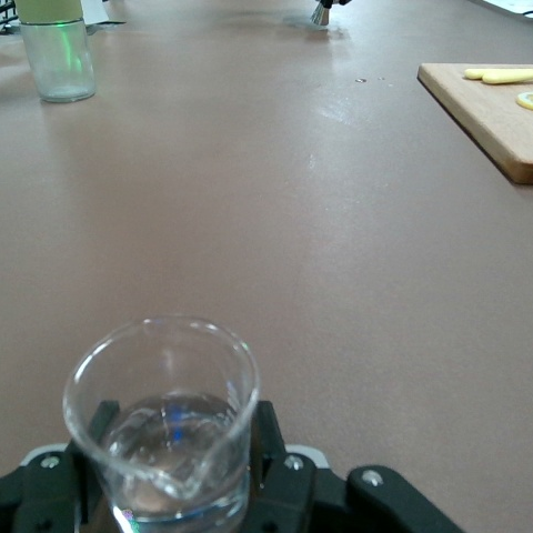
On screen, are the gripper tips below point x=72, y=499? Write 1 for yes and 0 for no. 0.
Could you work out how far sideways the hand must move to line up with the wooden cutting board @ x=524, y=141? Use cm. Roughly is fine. 26 cm to the right or so.
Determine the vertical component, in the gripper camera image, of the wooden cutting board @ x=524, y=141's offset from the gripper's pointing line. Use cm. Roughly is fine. 14 cm up.
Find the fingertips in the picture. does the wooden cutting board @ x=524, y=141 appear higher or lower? The wooden cutting board @ x=524, y=141 is higher in the picture.
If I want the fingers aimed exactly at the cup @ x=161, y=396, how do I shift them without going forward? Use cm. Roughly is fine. I'd say 1 cm to the left and 1 cm up.
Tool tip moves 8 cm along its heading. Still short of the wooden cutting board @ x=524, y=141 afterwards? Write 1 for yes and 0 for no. 1
